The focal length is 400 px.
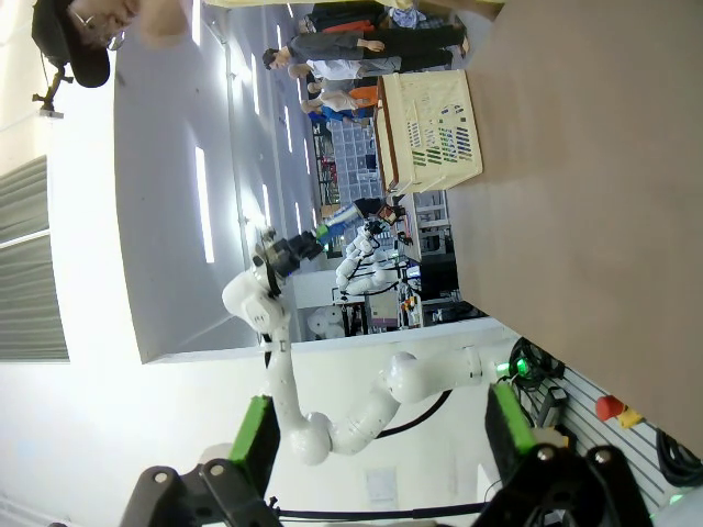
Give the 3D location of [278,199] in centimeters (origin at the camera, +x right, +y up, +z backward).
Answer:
(-109.3, 101.6, -541.0)

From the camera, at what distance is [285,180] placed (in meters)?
5.604

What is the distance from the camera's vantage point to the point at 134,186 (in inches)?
95.58

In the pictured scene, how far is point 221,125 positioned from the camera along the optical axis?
402.8 cm

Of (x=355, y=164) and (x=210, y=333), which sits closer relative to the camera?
(x=210, y=333)

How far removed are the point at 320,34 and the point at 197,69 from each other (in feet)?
4.447

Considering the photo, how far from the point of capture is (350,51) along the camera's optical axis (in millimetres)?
3047

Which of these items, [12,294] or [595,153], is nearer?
[595,153]

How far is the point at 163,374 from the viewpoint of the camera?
226.6cm

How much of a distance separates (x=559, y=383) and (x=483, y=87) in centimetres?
66.2

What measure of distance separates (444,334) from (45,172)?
2.928m

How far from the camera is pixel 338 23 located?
11.548 feet

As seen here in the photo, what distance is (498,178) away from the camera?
2.396 ft

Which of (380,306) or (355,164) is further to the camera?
(355,164)

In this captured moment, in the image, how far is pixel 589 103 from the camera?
36.6 cm

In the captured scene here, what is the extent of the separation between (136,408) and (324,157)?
4376mm

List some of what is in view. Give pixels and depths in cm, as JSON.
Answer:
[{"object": "basket", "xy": [432, 132], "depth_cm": 80.8}]

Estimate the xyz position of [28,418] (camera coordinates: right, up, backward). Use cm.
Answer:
(-277.2, -123.5, -236.1)
